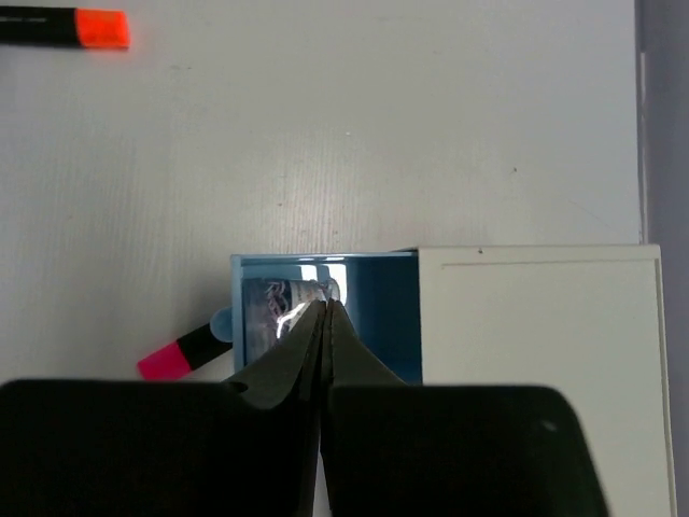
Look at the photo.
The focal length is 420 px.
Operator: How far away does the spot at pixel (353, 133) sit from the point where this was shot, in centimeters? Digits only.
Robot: 38.1
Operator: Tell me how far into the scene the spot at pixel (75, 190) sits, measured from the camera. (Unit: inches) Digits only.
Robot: 12.4
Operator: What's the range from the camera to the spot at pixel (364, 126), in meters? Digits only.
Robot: 0.384
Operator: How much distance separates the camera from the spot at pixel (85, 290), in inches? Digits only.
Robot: 12.4
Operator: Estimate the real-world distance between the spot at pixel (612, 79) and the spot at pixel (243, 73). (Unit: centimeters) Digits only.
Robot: 41.1
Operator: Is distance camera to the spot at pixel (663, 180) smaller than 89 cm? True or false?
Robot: True
